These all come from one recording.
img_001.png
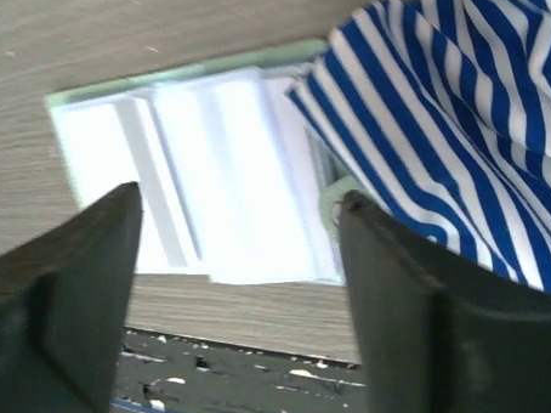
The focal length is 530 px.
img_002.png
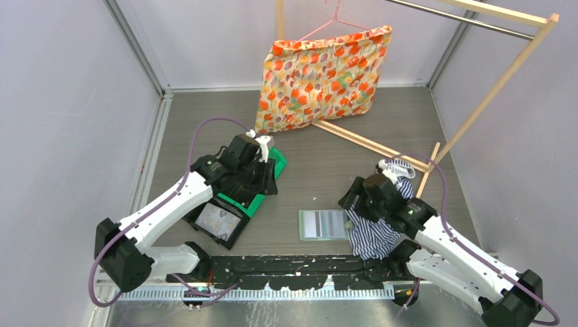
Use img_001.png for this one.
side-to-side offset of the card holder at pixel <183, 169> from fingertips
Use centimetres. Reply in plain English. The lateral offset of the card holder at pixel <183, 169> from the gripper fingertips is 2.5 centimeters left.
